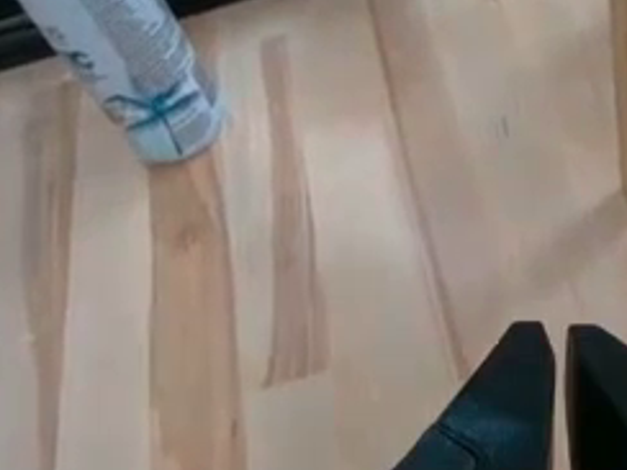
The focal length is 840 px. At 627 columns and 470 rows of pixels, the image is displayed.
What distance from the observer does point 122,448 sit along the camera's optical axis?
15.63 inches

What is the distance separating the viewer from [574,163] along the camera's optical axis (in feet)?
1.32

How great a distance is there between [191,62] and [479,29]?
6.38 inches

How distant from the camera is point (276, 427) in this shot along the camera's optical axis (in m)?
0.38

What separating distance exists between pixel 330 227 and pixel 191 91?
0.353ft

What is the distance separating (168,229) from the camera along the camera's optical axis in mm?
464

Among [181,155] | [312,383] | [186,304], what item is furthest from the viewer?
[181,155]

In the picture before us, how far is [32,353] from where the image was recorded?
44.5 cm

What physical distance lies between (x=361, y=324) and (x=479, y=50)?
0.595 ft

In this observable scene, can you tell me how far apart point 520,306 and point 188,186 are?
20.0 centimetres

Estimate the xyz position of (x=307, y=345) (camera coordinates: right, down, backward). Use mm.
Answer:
(-1, 51, -395)

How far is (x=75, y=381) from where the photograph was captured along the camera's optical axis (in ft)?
1.40

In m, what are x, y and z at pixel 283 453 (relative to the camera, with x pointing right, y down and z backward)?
(-0.011, 0.093, -0.368)

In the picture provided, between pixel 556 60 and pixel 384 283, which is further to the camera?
pixel 556 60

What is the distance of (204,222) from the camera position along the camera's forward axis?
0.46m

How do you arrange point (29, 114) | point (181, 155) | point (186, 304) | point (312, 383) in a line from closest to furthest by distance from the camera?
point (312, 383) < point (186, 304) < point (181, 155) < point (29, 114)

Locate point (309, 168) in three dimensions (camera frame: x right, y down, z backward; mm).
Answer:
(0, -36, -457)

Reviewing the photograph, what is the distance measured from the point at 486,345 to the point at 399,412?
4.8 cm

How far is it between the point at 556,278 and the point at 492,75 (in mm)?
138

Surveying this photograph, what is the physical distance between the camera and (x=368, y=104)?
1.547 ft

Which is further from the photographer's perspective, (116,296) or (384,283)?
(116,296)

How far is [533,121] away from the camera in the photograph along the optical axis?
16.81 inches

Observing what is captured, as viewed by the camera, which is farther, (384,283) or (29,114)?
(29,114)
